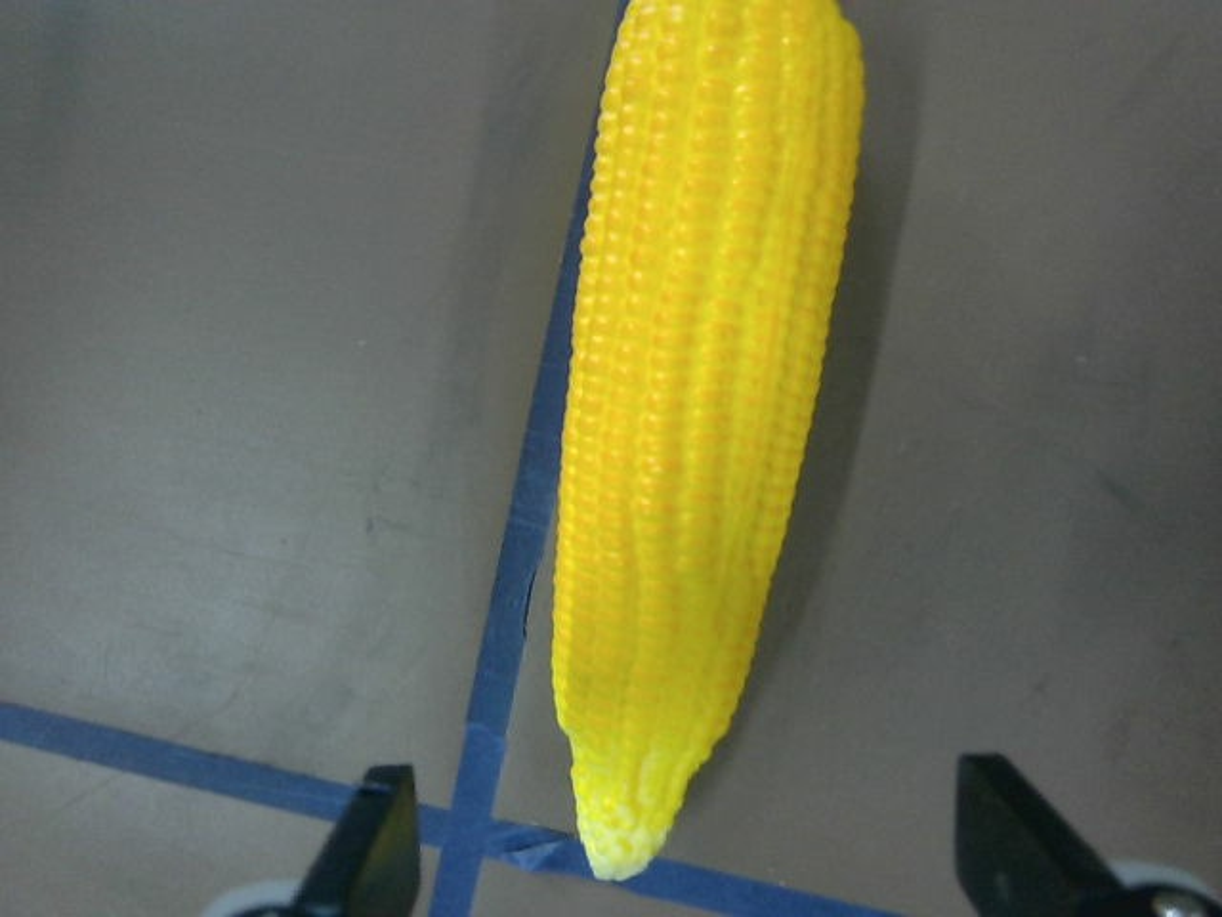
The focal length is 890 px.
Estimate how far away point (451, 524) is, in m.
0.21
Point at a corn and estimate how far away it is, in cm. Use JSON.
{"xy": [732, 100], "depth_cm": 15.5}
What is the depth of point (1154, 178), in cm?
19.4
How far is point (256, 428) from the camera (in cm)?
20.7
